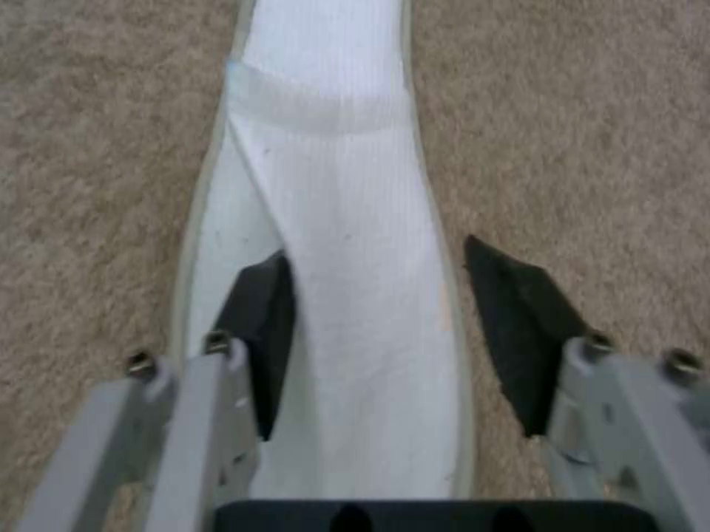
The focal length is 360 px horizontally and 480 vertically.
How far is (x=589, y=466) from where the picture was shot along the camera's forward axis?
0.080m

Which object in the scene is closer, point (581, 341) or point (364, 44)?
point (581, 341)

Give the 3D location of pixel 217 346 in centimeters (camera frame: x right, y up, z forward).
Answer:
(-3.1, -1.3, 7.9)

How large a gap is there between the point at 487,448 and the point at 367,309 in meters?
0.067

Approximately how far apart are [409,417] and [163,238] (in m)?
0.115

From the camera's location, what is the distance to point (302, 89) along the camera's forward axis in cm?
16.9

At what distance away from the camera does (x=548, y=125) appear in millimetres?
210

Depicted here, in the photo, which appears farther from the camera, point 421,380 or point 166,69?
point 166,69

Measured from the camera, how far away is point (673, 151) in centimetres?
22.5

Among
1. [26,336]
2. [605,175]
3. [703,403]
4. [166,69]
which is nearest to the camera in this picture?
[703,403]

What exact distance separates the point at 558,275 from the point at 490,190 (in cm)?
4.8

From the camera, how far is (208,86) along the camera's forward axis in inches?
6.80

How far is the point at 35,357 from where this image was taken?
0.127 meters

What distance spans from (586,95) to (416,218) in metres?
0.150

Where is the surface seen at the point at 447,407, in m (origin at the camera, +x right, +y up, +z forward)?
(0.037, -0.043, 0.144)

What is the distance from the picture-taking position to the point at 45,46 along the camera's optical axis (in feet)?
0.535

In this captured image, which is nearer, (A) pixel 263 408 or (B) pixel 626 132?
(A) pixel 263 408

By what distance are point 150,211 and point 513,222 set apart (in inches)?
6.84

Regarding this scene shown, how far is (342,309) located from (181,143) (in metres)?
0.094

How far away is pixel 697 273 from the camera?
7.81 inches

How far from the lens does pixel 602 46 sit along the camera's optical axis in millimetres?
244

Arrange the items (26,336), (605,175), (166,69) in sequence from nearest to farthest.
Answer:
(26,336) → (166,69) → (605,175)

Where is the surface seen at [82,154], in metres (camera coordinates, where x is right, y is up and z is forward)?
(-0.118, 0.037, 0.151)
